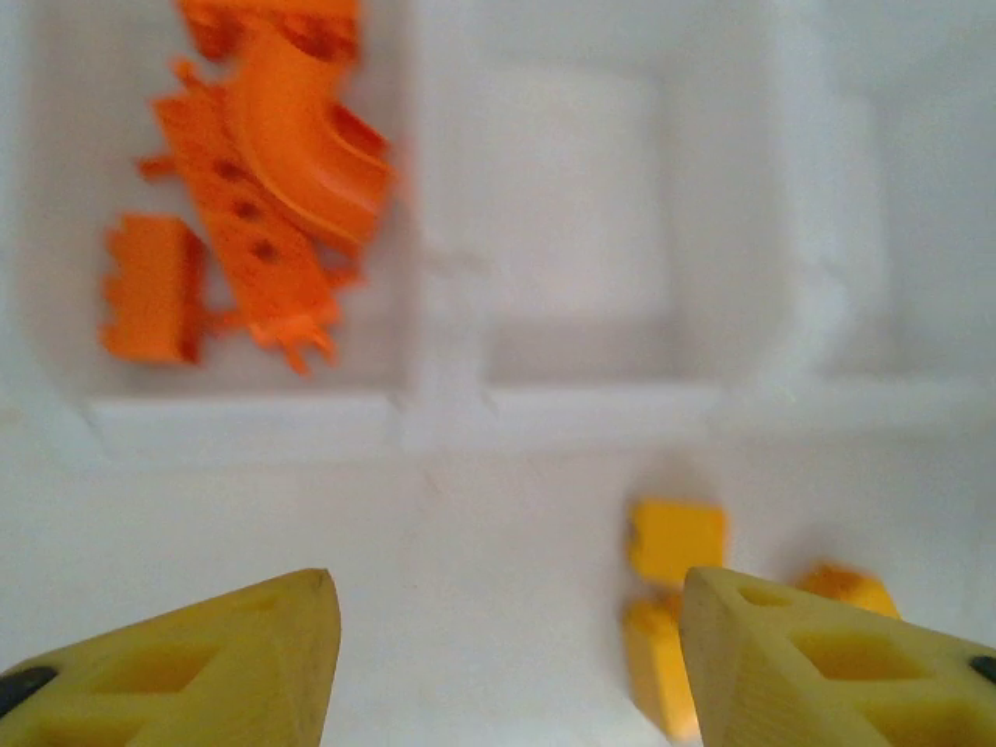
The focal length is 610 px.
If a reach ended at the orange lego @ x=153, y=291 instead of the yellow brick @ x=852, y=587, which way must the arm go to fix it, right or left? right
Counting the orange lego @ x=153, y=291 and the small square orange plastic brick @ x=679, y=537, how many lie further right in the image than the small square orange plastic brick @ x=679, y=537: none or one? none
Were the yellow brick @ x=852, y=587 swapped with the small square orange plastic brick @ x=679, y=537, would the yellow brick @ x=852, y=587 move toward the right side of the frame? no
